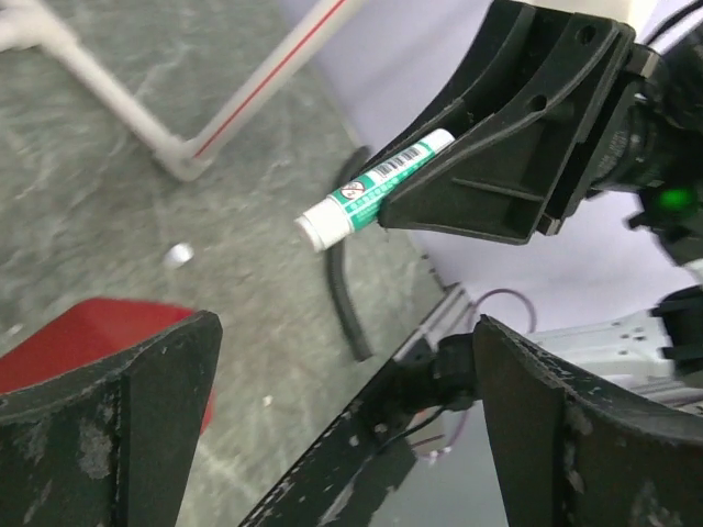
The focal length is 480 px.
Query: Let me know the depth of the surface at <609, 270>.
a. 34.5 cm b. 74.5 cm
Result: b.
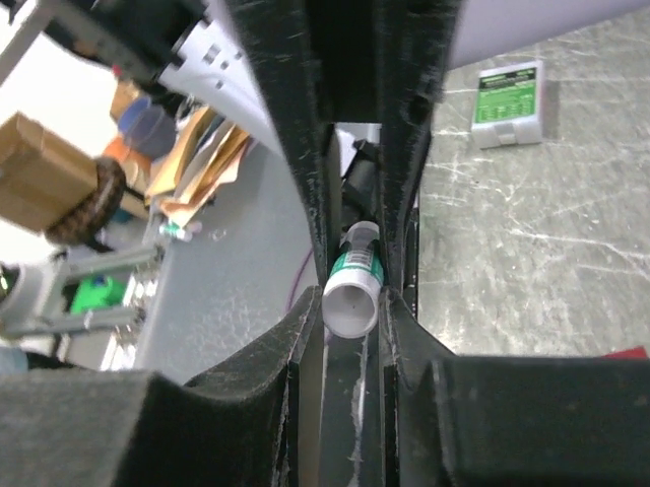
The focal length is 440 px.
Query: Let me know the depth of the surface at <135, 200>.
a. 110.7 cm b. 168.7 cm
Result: b.
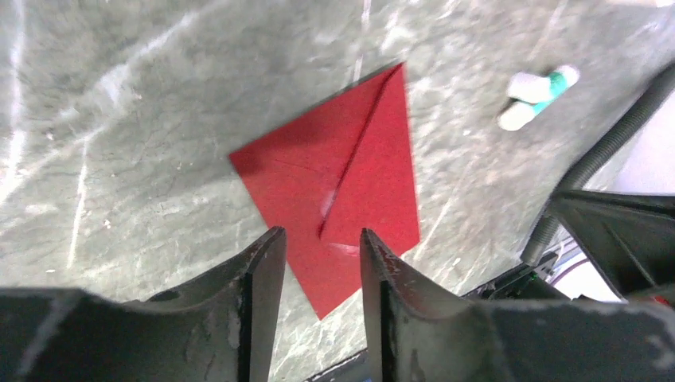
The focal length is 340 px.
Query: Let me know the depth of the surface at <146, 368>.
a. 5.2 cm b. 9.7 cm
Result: a.
